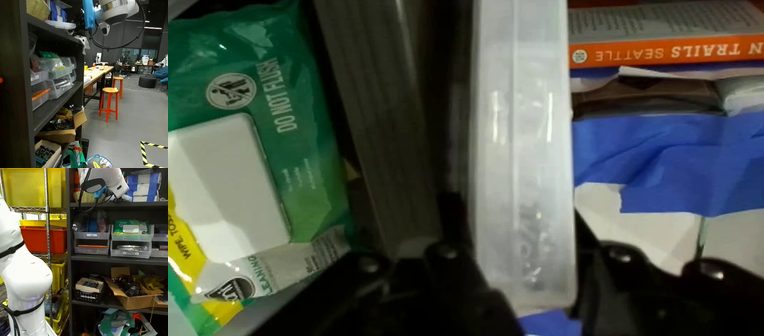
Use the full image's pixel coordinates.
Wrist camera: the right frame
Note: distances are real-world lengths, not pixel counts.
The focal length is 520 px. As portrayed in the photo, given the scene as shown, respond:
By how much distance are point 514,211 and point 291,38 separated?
229 mm

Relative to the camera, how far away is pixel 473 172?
14.2cm

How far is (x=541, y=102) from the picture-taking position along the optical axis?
147 mm

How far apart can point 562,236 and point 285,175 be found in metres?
0.27

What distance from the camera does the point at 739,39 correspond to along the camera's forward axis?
286mm

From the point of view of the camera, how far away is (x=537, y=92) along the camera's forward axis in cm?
14.8

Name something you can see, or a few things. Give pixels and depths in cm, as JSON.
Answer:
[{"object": "dark shelf board", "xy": [377, 78], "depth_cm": 16.0}, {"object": "long translucent plastic box", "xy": [522, 114], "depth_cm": 14.6}, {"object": "green wipes pack", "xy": [227, 157], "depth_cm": 32.6}]

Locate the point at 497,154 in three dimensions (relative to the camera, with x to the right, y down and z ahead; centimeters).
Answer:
(0.8, -0.4, 14.2)

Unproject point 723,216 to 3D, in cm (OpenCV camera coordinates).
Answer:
(14.9, 2.8, 32.1)

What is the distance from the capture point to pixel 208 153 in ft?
1.05

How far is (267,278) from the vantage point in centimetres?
40.6

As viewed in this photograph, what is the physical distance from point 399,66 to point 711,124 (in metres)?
0.19

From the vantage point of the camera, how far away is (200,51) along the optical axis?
29.0cm

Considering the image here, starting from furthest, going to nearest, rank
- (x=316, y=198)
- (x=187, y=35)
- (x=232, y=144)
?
(x=316, y=198), (x=232, y=144), (x=187, y=35)

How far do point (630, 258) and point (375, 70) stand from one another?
89 millimetres

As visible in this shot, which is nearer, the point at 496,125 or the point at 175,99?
the point at 496,125

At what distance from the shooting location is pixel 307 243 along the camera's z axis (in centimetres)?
39.4

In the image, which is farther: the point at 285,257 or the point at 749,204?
the point at 285,257
